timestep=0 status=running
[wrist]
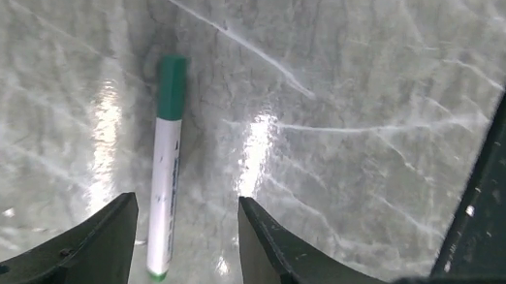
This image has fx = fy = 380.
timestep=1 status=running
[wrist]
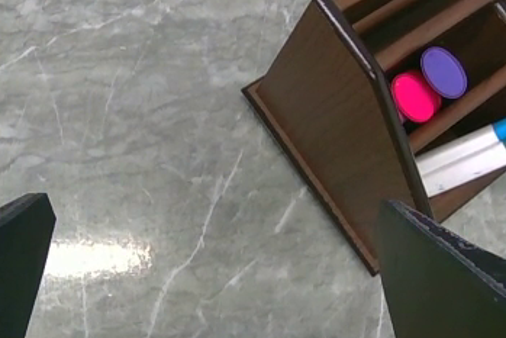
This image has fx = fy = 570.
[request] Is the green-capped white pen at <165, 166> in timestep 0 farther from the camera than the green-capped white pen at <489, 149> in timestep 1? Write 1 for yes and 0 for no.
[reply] 0
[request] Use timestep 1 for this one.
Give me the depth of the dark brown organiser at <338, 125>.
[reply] 29.7 cm
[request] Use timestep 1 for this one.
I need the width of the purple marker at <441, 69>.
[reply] 1.6 cm
